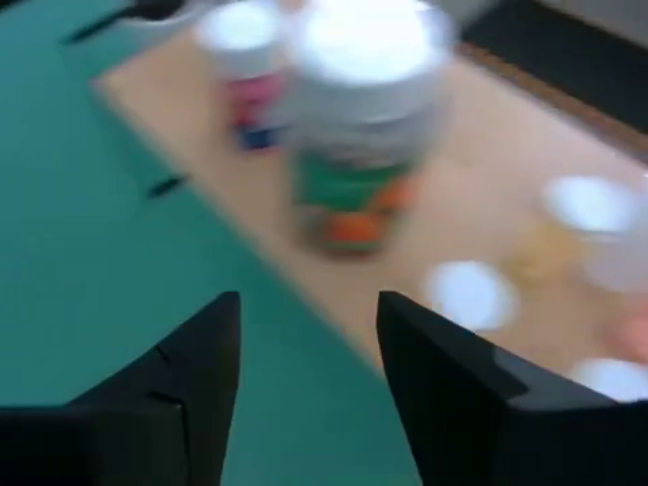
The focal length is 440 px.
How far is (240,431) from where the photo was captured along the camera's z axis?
32.3cm

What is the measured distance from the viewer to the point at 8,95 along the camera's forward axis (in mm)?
495

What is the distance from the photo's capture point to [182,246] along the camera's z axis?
39.9 centimetres

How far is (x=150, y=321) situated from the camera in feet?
1.190

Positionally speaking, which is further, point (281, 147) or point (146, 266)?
point (146, 266)

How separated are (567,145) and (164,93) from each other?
0.259 metres

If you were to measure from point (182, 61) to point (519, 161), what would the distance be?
23.4 cm

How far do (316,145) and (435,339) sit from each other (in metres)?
0.097

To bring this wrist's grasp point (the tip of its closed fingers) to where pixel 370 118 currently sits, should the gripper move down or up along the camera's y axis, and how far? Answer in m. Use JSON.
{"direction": "up", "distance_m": 0.061}

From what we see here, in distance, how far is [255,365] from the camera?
0.348 meters

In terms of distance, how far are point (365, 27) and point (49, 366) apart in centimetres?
35.4

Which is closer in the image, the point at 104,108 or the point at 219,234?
the point at 219,234

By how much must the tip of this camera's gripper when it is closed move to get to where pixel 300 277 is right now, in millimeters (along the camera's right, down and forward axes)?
(-12, -1, 115)

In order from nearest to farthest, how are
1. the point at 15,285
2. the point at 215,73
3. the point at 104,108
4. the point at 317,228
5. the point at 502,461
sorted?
the point at 502,461 < the point at 317,228 < the point at 215,73 < the point at 15,285 < the point at 104,108

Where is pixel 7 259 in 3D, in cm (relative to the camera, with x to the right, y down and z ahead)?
(-30.3, 1.6, 39.1)

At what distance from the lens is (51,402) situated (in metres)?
0.327

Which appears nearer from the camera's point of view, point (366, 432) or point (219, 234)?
point (366, 432)

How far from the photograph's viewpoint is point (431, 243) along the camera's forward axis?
0.805 feet

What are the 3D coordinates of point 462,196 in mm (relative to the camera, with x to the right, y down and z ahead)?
(78, -27, 260)

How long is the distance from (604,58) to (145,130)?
6.586 ft

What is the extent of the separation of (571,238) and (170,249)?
32.1 cm

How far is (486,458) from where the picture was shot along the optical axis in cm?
6.7

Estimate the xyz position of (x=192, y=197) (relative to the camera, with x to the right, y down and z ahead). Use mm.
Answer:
(-131, -45, 426)

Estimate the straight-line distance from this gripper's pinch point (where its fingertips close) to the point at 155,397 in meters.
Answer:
0.057

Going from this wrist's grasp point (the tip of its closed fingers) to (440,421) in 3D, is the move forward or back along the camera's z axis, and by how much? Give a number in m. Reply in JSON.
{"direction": "back", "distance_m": 0.030}

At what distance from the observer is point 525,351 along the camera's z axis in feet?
0.704

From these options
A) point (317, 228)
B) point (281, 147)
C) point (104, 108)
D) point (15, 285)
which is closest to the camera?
point (317, 228)
